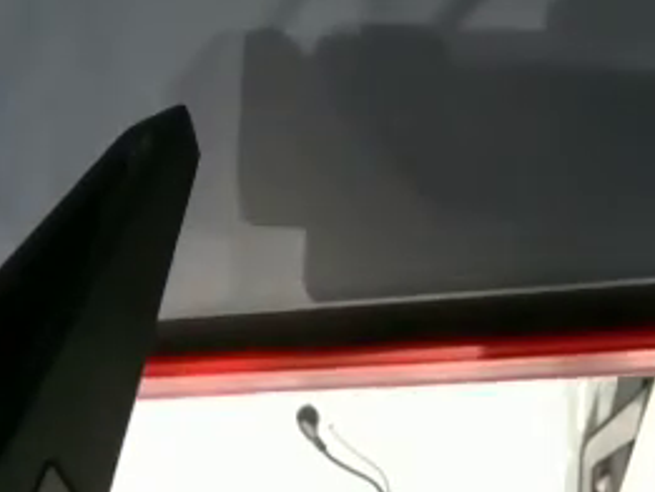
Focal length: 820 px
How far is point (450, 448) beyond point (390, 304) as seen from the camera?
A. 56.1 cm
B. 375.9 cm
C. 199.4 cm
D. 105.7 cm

D

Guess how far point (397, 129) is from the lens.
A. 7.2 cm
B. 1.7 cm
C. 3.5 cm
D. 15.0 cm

D

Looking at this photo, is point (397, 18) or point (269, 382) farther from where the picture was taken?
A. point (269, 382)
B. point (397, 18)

A

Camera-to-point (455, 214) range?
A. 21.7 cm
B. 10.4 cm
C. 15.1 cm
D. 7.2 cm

C

